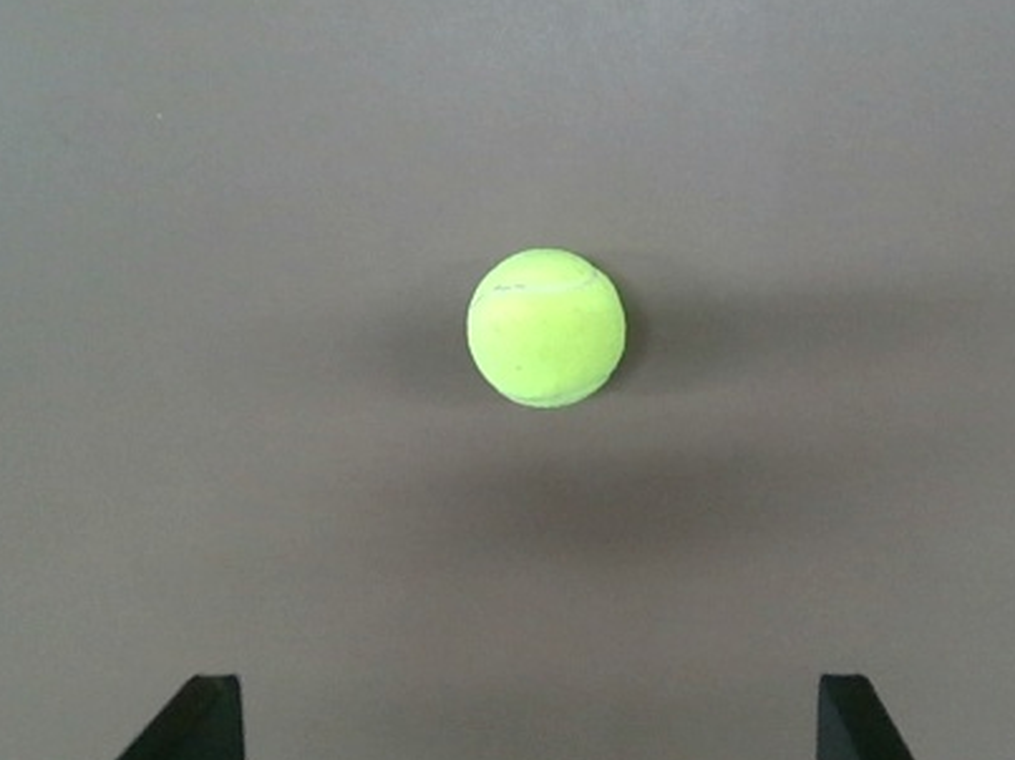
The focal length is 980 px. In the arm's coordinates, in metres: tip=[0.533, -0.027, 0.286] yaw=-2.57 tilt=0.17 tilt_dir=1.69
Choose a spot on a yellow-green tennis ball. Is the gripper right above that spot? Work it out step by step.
Yellow-green tennis ball: pixel (545, 313)
Spot straight below the gripper: (613, 332)
Offset right in the picture ≈ -0.027 m
Offset up in the picture ≈ 0.010 m
Picture right, in the arm's axes = (cos(yaw), sin(yaw)) = (cos(-2.57), sin(-2.57)) = (-0.841, -0.541)
Picture up, in the arm's axes = (-sin(yaw), cos(yaw)) = (0.541, -0.841)
Move = offset right * picture right + offset up * picture up = -0.027 * (-0.841, -0.541) + 0.010 * (0.541, -0.841) = (0.028, 0.006) m
Target = tip + move = (0.533, -0.027) + (0.028, 0.006) = (0.561, -0.021) m
Distance to move = sqrt(0.028^2 + 0.006^2) = 0.029 m
Lined up (within 0.02 m)? 0.029 >= 0.02, so no
